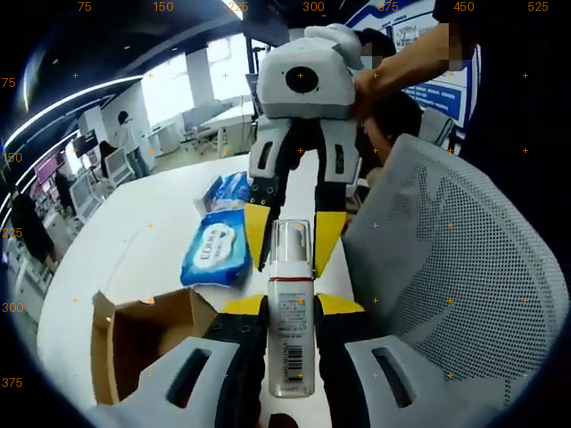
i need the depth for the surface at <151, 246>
Approximately 37.5 centimeters.
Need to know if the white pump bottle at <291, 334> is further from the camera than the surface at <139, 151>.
No.
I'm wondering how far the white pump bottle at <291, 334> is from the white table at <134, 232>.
Approximately 59.3 centimeters.
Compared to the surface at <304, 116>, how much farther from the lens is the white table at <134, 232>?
Approximately 28.3 centimeters.
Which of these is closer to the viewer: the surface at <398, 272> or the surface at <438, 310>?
The surface at <438, 310>.
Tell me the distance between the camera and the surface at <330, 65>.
Approximately 9.4 centimeters.
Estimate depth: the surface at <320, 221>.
Approximately 12.7 centimeters.
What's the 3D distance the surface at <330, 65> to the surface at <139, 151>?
Approximately 411.7 centimeters.
